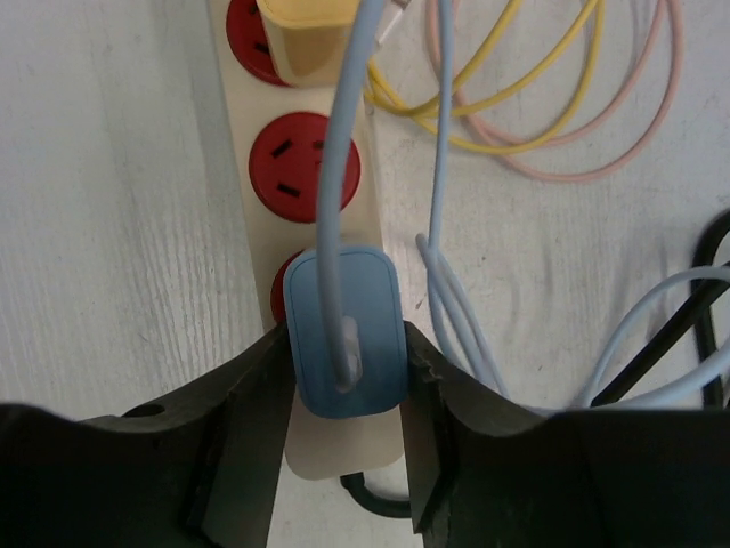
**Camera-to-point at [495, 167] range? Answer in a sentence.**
Relative to the camera, the point at [495, 167] sits at a depth of 7.3 in.

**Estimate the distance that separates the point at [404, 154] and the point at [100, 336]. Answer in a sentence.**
The distance separating the point at [404, 154] and the point at [100, 336] is roughly 5.5 in.

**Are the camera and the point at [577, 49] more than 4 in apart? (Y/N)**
Y

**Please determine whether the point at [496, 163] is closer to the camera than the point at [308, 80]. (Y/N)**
N

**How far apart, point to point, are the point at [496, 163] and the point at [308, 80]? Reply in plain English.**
Straight-line distance, the point at [496, 163] to the point at [308, 80]: 3.5 in.

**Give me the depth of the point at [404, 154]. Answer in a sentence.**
From the viewpoint of this photo, the point at [404, 154] is 7.1 in away.

